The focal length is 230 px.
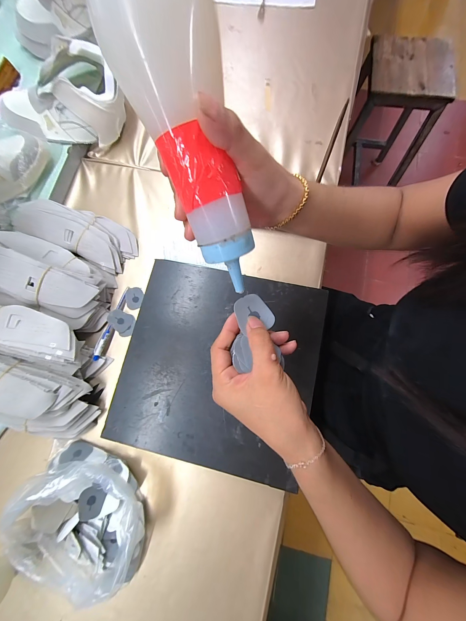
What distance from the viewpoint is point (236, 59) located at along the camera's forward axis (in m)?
0.54

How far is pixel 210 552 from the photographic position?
1.098 ft

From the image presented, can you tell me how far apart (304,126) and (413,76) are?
2.142 feet

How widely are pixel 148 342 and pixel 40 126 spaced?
19.42 inches

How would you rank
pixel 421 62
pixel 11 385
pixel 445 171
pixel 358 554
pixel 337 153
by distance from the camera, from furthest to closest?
1. pixel 445 171
2. pixel 421 62
3. pixel 337 153
4. pixel 11 385
5. pixel 358 554

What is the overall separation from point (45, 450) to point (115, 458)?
12.5 cm

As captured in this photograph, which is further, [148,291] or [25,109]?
[25,109]

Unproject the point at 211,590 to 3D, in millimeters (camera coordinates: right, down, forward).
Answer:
(-31, 400, 327)

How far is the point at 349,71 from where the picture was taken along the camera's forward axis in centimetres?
53.0

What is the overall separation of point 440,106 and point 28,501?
54.56 inches

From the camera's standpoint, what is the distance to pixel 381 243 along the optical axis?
32.9 centimetres

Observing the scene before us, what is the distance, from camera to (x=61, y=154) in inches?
18.58

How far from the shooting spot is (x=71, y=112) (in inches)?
17.57

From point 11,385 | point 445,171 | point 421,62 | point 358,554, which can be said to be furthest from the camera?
point 445,171

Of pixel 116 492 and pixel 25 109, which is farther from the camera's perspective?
pixel 25 109

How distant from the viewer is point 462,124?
4.027 ft

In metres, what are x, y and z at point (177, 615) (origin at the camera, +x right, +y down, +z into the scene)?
(-0.077, 0.426, 0.320)

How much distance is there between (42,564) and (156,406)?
8.59 inches

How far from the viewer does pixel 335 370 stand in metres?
0.41

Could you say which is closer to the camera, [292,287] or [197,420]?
[197,420]

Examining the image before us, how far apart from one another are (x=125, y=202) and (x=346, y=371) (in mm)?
529

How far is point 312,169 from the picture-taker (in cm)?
45.8

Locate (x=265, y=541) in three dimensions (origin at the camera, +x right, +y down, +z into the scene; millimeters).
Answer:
(48, 338, 336)
